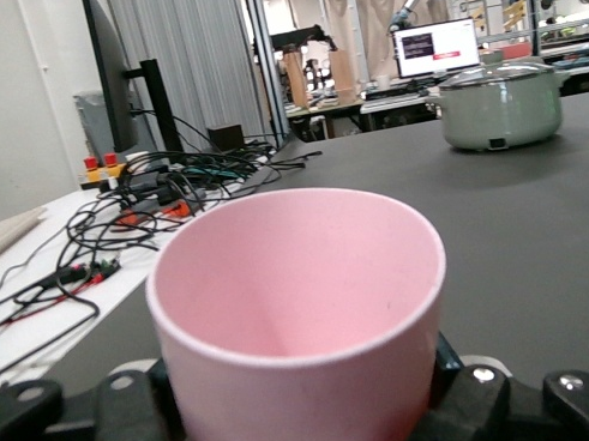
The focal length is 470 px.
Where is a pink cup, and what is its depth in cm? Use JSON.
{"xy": [298, 312], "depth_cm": 14.3}
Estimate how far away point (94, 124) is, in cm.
225.4
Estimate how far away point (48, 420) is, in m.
0.10
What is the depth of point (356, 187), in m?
0.86
